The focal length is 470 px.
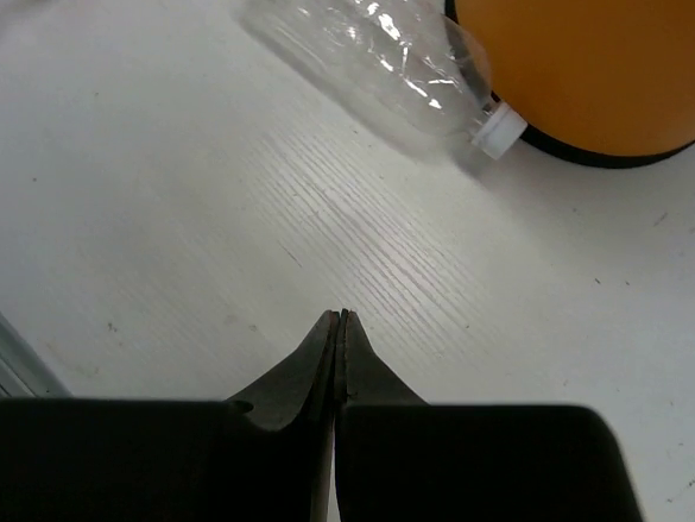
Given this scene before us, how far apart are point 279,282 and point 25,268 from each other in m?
0.158

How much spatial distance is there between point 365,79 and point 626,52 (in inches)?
6.42

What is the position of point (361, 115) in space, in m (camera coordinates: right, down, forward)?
(0.010, -0.100, 0.324)

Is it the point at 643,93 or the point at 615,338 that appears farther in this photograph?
the point at 615,338

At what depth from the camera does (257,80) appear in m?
0.324

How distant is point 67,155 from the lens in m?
0.307

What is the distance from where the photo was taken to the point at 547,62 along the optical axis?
267 mm

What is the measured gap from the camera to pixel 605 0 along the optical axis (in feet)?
0.709

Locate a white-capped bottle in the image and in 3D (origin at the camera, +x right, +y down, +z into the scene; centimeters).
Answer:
(372, 62), at (1.8, -14.1, 33.1)

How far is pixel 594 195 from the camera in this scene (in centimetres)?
32.5

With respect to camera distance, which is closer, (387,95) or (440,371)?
(440,371)

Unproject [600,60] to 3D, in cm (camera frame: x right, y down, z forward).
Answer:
(13.4, -10.7, 24.3)

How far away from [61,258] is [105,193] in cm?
4.9

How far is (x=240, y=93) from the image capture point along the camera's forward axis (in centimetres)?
32.1

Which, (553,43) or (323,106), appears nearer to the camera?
(553,43)

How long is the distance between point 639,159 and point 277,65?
264 mm

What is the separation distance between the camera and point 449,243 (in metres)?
0.312

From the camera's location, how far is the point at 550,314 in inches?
12.11
